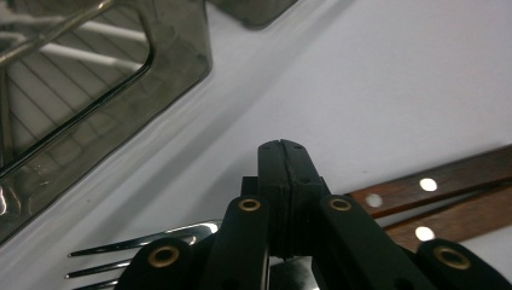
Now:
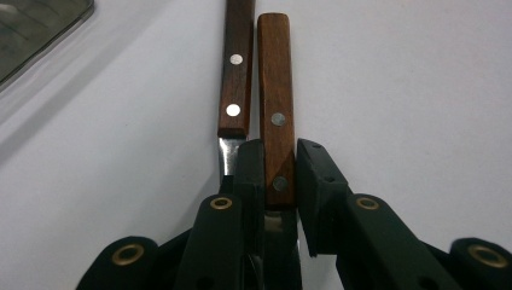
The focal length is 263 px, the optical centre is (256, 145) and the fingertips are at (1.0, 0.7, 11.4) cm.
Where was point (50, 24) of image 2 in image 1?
[174, 84]
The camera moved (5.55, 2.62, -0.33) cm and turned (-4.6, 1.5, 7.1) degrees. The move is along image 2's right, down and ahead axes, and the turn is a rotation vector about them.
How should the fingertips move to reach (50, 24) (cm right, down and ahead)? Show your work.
Same point in image 1: (174, 84)
Lens distortion: small
With the camera's turn undone = (174, 84) rotated by (4.6, -1.5, -7.1) degrees = (156, 72)
Parallax in x = 156 − 50 = 106 px
Pixels from centre = 156 − 256 = -100 px
Depth = (focal length × move right − pixels from centre × move ahead) ÷ parallax = (263 × 5.55 − (-100) × (-0.33)) ÷ 106 = (1459.65 − 33) ÷ 106 = 1426.65 ÷ 106 = 13.5 cm
Right of the camera ≈ -10.7 cm
Down from the camera ≈ -6.3 cm
From the fingertips = (right, down, depth) − fingertips = (-10.7, -6.3, 13.5) − (1.0, 0.7, 11.4) = (-11.7, -7.0, 2.1) cm
Between the fingers? no
